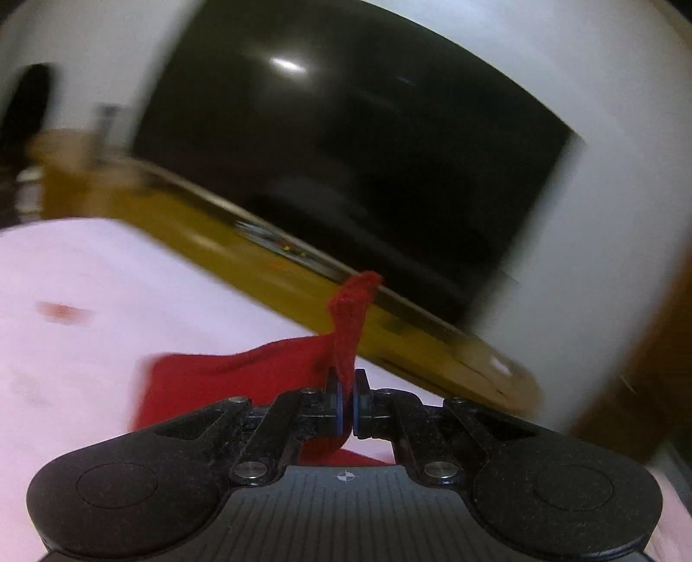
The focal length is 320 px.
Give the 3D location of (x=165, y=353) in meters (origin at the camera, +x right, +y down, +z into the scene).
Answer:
(-0.161, 0.050, 0.253)

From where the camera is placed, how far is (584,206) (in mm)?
1001

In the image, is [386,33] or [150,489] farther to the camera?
[386,33]

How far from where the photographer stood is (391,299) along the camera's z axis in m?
0.89

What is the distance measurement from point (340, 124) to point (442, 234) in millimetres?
379

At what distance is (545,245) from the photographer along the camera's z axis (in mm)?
1074

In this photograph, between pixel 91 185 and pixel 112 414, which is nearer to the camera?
pixel 112 414

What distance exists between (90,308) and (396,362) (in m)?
0.62

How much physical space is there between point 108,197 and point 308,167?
0.54m

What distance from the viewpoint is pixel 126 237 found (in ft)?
1.18

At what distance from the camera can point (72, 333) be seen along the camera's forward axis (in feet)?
0.65

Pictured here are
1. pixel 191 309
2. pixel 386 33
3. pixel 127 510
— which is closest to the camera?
pixel 127 510

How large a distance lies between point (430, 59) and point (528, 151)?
0.35m

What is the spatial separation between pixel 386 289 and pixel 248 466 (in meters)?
0.82

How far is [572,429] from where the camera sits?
4.074 feet

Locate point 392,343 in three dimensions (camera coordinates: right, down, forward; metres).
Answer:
(0.111, 0.111, 0.762)

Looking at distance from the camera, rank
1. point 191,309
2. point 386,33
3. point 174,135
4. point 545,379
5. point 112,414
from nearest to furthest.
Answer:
point 112,414, point 191,309, point 386,33, point 174,135, point 545,379

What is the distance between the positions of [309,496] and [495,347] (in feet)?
4.42

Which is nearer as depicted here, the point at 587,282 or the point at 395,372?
the point at 395,372

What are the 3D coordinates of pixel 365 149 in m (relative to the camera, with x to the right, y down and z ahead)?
(0.046, -0.360, 0.734)

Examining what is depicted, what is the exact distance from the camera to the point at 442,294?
0.87m

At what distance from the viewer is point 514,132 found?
2.245ft

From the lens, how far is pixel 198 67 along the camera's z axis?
0.64 meters
